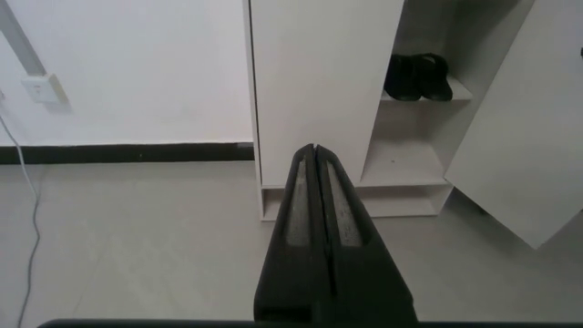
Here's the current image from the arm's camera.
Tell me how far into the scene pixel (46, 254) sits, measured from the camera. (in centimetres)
roughly 81.9cm
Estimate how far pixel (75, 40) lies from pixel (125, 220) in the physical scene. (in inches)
roughly 20.6in
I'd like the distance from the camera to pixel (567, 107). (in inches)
roughly 21.6in
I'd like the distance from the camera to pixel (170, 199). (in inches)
roughly 38.0in
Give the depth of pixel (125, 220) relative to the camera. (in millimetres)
roughly 908mm
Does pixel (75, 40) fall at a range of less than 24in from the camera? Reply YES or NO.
NO
